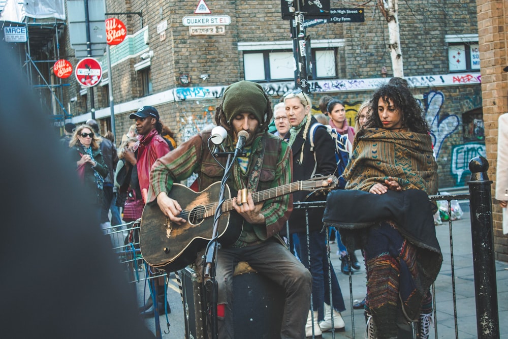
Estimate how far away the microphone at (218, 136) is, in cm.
327.5
